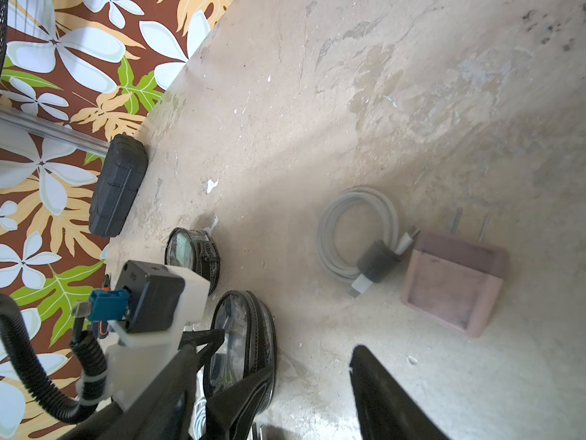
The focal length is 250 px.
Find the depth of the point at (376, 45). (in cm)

Roughly 22.9cm from the viewpoint.

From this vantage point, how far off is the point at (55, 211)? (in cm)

That's 66.4cm.

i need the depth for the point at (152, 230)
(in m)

0.498m.

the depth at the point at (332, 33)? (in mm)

Close to 266mm.

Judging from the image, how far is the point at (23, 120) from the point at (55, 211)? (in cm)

Roughly 24.9cm in a straight line.

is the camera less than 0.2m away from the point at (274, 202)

No

